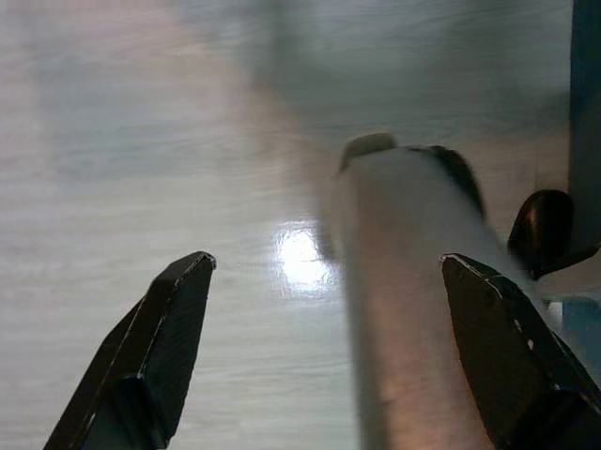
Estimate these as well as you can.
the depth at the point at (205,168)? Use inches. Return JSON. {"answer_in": 21.3}
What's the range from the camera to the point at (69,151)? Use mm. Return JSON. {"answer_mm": 540}
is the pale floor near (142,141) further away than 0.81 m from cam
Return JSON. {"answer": false}
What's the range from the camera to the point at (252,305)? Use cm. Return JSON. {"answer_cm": 58.2}
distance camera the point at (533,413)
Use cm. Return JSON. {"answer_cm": 7.0}
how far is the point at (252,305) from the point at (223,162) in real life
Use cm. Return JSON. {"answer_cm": 21.7}
